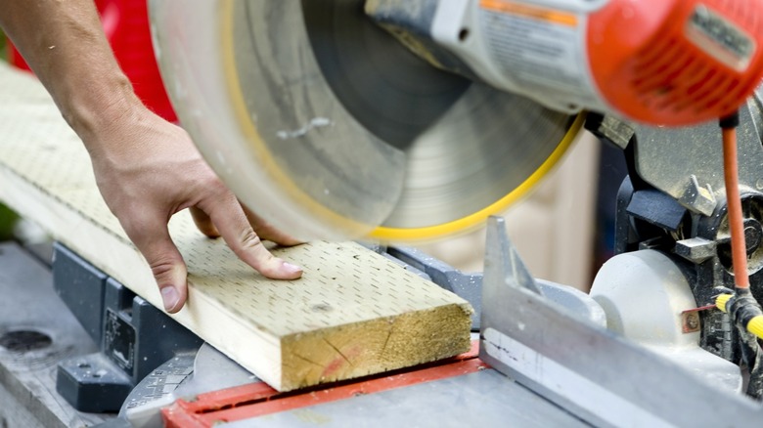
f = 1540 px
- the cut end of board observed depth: 101 cm
